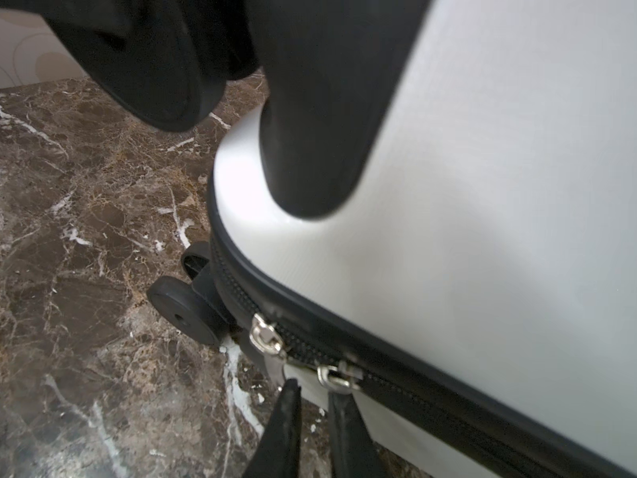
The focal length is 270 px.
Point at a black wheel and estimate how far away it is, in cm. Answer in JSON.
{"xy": [173, 297], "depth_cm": 16.9}
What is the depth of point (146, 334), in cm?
19.5
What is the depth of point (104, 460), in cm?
15.2
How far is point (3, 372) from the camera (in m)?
0.17
